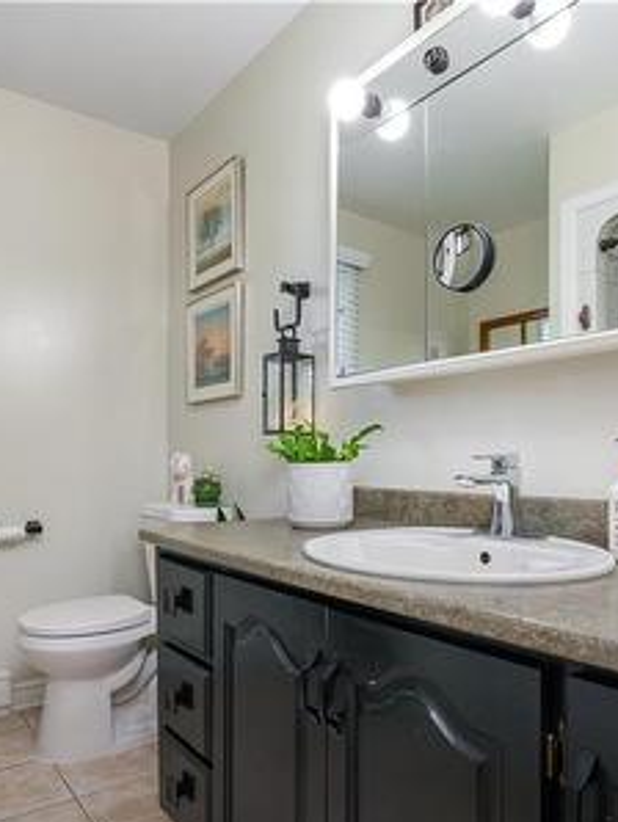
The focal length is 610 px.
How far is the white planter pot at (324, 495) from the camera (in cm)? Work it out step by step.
Edge pixels: (286, 495), (354, 495)
Physical span ≈ 16.9 cm
Apparent span = 354 - 286 = 68 px
Depth = focal length · physical span / apparent span = 610 · 16.9 / 68 = 151.6 cm
